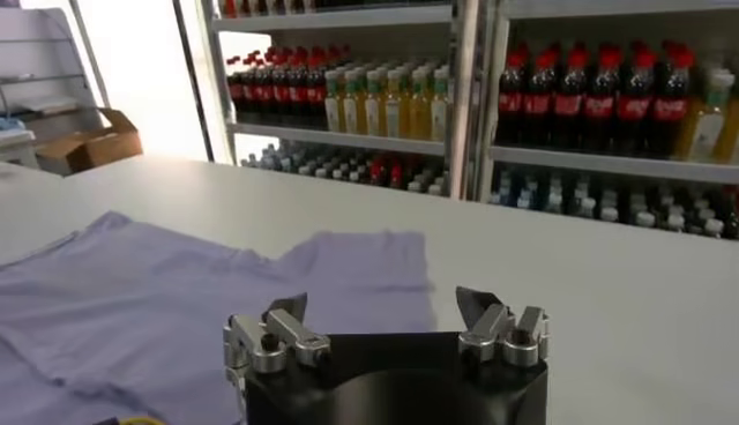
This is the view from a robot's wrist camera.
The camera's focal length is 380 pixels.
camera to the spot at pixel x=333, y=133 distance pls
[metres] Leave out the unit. 1.26
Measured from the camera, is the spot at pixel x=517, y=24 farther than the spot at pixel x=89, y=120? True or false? False
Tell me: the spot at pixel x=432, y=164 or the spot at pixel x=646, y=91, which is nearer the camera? spot at pixel x=646, y=91
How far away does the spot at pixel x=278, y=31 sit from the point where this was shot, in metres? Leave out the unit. 1.58
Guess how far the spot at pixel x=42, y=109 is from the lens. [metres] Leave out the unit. 2.61
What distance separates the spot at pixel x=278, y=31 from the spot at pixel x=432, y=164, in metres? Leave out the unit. 0.87
